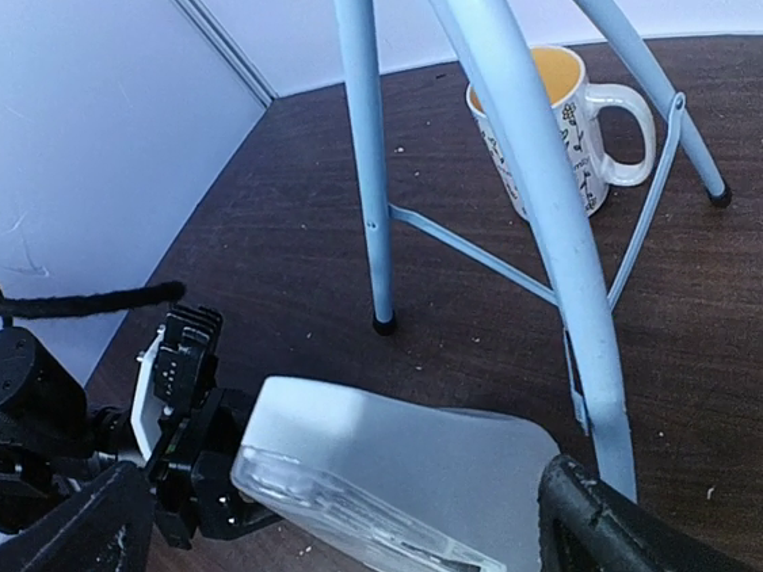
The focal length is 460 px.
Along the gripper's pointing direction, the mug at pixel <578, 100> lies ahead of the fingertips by 8.2 in.
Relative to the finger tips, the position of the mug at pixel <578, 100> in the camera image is higher.
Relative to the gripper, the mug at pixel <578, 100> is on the right.
